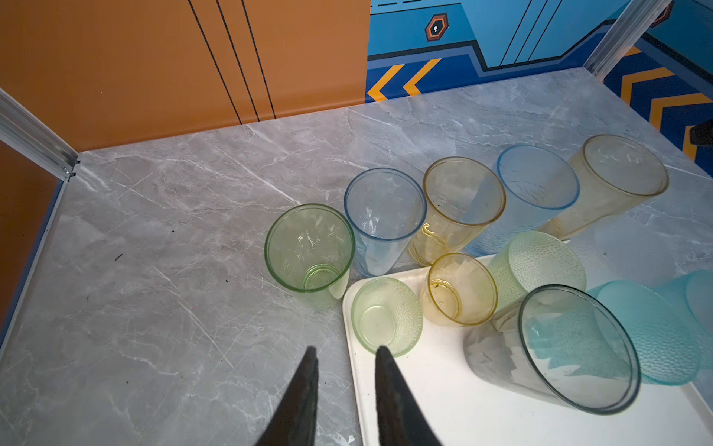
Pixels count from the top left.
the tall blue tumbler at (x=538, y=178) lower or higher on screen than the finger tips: higher
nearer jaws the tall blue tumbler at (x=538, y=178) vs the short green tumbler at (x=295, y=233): the short green tumbler
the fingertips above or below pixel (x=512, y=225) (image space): below
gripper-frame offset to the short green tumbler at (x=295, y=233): 2.0 inches to the left, 1.7 inches down, 6.6 inches forward
